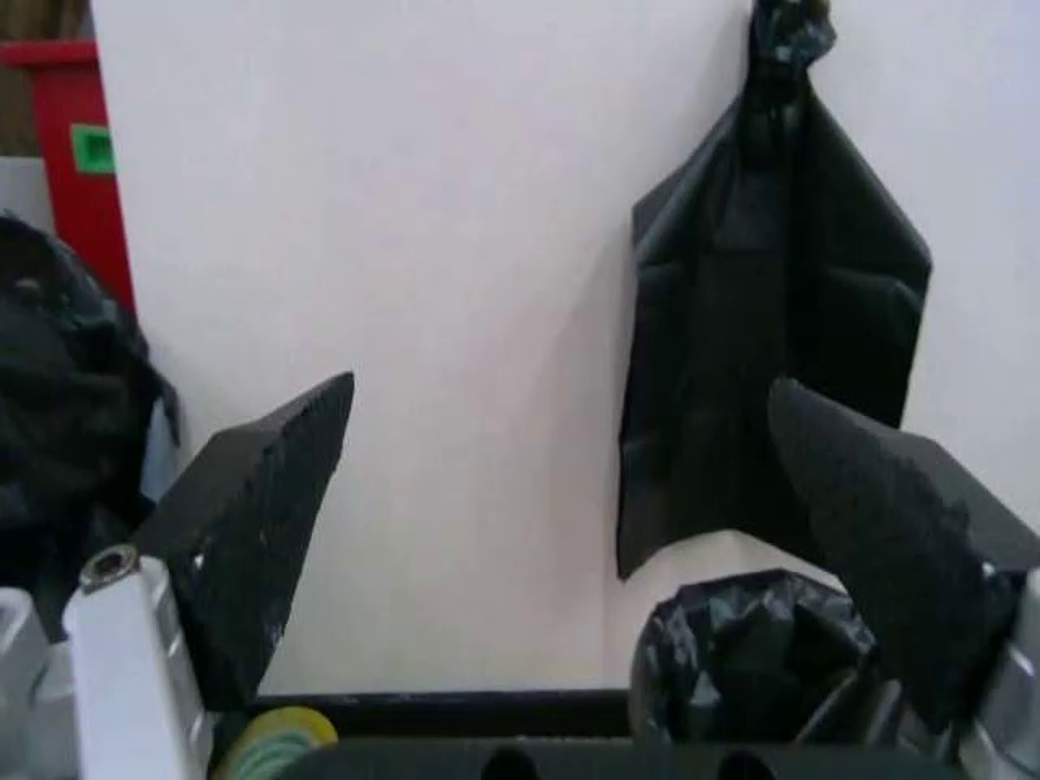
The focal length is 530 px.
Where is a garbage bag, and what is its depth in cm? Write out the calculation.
Pixel: (782, 264)
Edge pixels: (638, 284), (923, 301)
Size in pixels = sqrt((923 - 638)^2 + (301 - 284)^2) = 286 px
Physical size ≈ 25.2 cm
Distance from the camera = focal length * physical size / size in pixels = 530 * 25.2 / 286 = 46.7 cm
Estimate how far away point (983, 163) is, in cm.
50.9
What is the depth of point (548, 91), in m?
0.473
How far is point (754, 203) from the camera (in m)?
0.494
